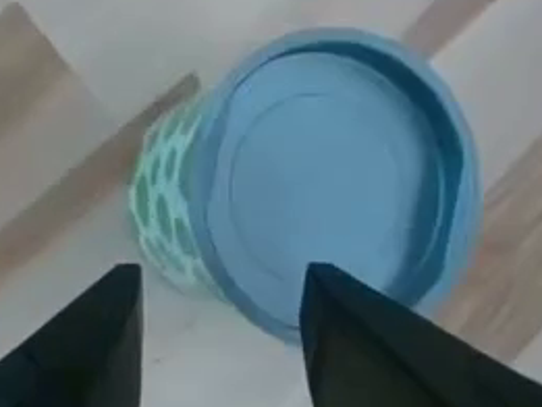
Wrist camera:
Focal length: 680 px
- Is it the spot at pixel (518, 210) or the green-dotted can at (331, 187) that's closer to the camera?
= green-dotted can at (331, 187)
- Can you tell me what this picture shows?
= A round container with a blue rim and recessed top and a green patterned side sits on a wood-patterned surface, with two dark gripper fingers reaching in from the bottom edge.
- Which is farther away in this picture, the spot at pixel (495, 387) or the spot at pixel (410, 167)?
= spot at pixel (410, 167)
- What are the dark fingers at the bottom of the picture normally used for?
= They are used for grasping and holding objects.
